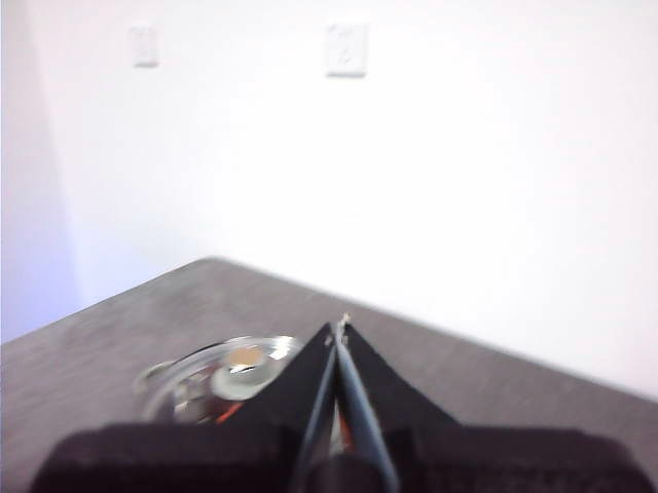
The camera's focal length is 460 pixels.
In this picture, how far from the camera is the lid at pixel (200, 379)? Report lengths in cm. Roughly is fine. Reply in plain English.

The depth of the lid at pixel (200, 379) is 60 cm.

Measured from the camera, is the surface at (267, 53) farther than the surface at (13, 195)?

no

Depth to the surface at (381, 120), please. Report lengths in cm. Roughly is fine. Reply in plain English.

Looking through the camera, the surface at (381, 120) is about 86 cm away.

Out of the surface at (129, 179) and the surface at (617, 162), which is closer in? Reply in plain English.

Comparing the surface at (129, 179) and the surface at (617, 162), the smaller distance from the camera belongs to the surface at (617, 162).

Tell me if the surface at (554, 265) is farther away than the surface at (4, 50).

no

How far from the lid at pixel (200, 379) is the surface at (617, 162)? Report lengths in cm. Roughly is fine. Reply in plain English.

A string stretched from the surface at (617, 162) to the lid at pixel (200, 379) would measure 67 cm.

